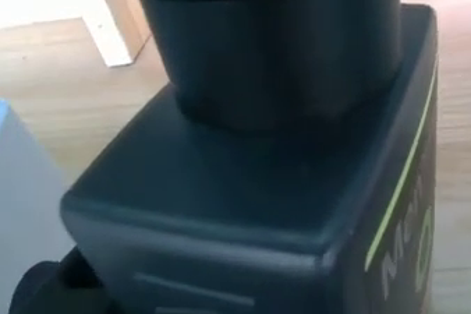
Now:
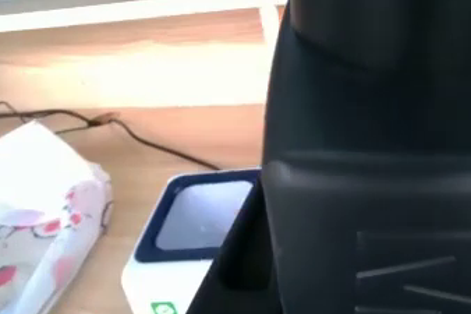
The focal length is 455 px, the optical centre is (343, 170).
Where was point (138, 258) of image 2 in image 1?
out of view
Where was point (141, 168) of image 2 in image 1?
out of view
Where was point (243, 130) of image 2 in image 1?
[20, 59]
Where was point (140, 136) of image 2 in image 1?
out of view
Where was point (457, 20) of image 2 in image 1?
on the gripper
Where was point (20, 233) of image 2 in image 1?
out of view
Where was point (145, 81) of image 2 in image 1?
out of view
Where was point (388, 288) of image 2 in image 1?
on the gripper
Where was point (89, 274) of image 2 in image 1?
out of view
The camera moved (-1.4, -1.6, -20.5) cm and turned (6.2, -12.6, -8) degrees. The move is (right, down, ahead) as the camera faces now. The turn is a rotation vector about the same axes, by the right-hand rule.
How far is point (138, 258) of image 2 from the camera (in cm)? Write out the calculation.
In image 1: out of view, so can't triangulate
Depth ≈ 29.7 cm
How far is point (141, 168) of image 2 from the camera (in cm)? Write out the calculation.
In image 1: out of view, so can't triangulate
Depth ≈ 52.5 cm
